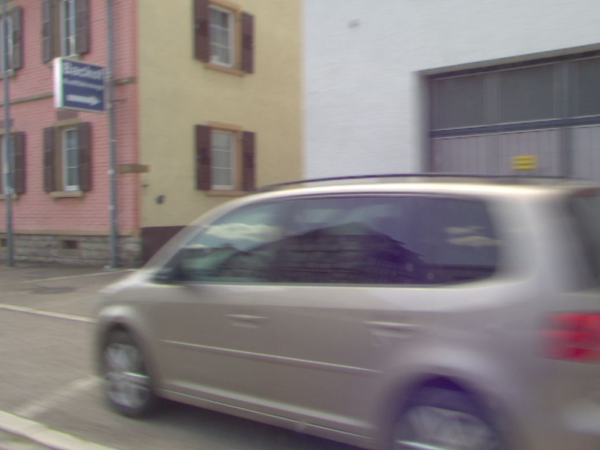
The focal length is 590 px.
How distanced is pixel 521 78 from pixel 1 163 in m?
14.6

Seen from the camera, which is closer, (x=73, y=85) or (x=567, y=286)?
(x=567, y=286)

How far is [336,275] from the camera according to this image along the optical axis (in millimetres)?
3685

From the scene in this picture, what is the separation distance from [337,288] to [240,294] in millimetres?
667

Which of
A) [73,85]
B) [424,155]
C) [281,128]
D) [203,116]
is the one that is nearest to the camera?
[424,155]

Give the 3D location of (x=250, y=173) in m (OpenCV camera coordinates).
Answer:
(-1.27, -1.35, 16.31)

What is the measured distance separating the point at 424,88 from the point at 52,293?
292 inches

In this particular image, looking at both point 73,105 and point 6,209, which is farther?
point 6,209

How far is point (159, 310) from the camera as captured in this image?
4218mm

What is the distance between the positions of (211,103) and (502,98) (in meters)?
8.72

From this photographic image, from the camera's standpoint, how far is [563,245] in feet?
8.40

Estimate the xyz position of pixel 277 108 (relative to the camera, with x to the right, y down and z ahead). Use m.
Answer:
(-0.60, -3.20, 17.20)

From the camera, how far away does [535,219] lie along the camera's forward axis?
2.62 m

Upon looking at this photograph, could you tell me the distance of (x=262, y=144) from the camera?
16.7 meters

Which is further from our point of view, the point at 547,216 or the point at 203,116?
the point at 203,116

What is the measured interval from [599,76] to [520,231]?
6.08 metres

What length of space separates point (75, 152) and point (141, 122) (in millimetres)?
2997

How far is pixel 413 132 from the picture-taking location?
9.08 metres

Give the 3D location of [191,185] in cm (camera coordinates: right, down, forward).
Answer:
(-258, -94, 1498)

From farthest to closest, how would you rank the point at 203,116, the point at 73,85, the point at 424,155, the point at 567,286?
the point at 203,116 > the point at 73,85 > the point at 424,155 > the point at 567,286

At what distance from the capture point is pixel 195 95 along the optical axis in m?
15.0

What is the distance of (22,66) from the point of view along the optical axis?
16521 mm

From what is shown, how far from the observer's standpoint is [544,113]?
8.02 meters
